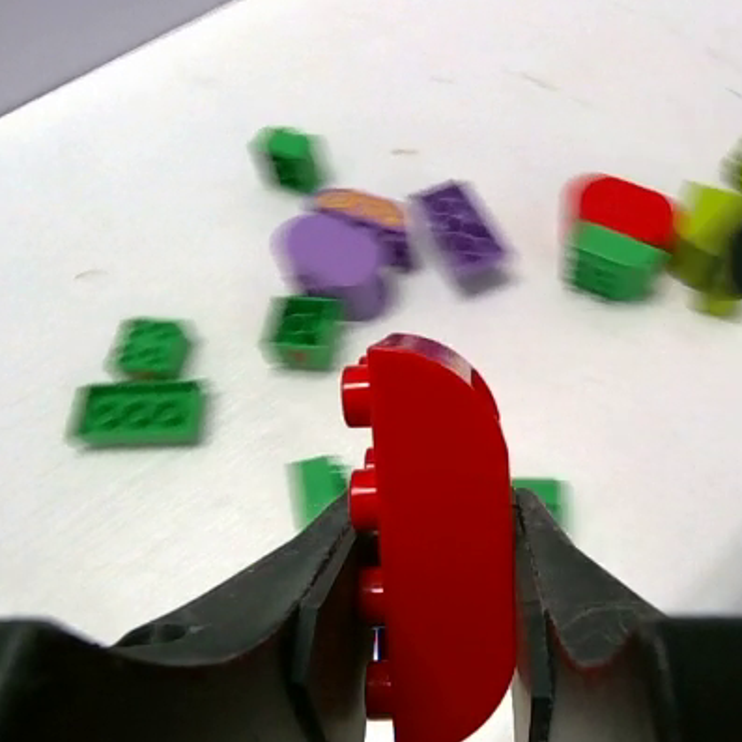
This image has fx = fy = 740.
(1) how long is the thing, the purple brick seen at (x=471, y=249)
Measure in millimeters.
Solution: Lengthwise, the purple brick seen at (x=471, y=249) comes in at around 66 mm.
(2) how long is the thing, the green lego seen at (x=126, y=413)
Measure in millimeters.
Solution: Lengthwise, the green lego seen at (x=126, y=413) comes in at around 67 mm.
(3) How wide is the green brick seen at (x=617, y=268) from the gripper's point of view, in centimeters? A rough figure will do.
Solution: The true width of the green brick seen at (x=617, y=268) is 5 cm.
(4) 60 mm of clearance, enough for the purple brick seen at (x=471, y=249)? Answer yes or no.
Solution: Yes
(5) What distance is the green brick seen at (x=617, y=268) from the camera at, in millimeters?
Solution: The green brick seen at (x=617, y=268) has a depth from the camera of 390 mm.
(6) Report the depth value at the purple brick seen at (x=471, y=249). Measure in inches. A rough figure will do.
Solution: The distance between the lens and the purple brick seen at (x=471, y=249) is 16 in.
